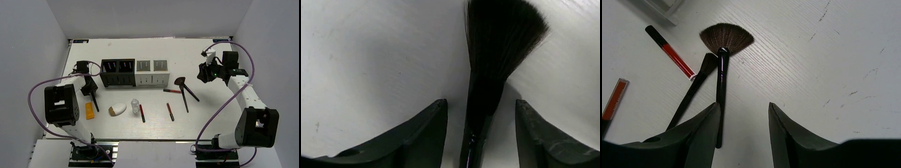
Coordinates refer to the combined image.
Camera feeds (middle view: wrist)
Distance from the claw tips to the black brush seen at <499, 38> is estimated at 40 mm.
